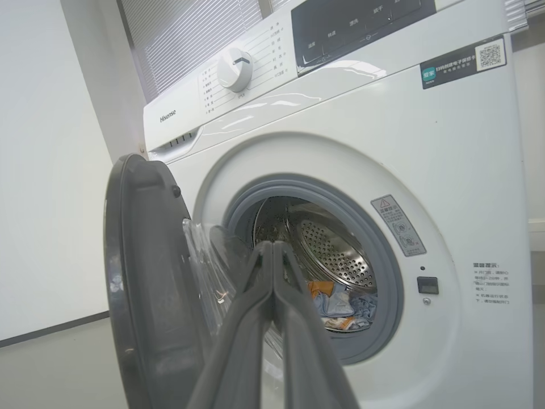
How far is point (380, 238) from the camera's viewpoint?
340 mm

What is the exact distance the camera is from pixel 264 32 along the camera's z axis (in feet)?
1.150

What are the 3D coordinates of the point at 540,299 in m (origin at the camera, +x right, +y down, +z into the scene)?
(0.774, 0.273, 0.789)

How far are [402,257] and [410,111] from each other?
0.167 meters

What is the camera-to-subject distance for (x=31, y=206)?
1243 millimetres

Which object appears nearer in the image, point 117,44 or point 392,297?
point 392,297

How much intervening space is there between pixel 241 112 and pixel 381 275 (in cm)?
28.9

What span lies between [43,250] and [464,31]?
1.705 meters

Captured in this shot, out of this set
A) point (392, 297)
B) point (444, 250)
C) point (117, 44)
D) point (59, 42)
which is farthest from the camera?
point (117, 44)

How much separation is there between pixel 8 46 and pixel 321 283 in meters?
1.615

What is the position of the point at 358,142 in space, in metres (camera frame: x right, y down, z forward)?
(0.094, -0.068, 0.307)

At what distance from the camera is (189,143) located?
46.9 cm

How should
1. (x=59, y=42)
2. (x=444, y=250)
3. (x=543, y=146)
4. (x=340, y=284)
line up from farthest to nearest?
1. (x=59, y=42)
2. (x=543, y=146)
3. (x=340, y=284)
4. (x=444, y=250)

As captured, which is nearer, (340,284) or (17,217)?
(340,284)

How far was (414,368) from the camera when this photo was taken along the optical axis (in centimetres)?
36.2

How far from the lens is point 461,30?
0.236 m

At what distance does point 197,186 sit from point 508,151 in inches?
16.12

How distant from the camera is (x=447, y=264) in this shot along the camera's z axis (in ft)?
0.986

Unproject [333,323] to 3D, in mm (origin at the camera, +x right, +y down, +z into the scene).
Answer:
(112, 221, 515)

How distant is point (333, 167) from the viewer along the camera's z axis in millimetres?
345

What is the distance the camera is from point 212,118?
16.87 inches

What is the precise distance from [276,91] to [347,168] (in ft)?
0.442

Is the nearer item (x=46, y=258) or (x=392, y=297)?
(x=392, y=297)
